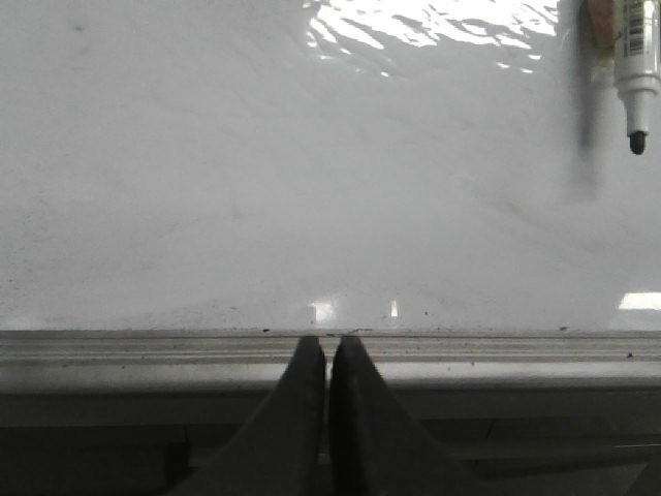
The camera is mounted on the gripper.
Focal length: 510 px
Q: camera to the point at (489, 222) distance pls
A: 20 cm
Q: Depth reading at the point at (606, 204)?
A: 20 cm
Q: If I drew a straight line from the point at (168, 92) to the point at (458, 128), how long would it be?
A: 11 cm
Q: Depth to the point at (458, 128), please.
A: 20 cm
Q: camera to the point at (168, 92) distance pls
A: 19 cm
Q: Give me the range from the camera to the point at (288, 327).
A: 18 cm
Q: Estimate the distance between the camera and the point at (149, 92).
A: 19 cm
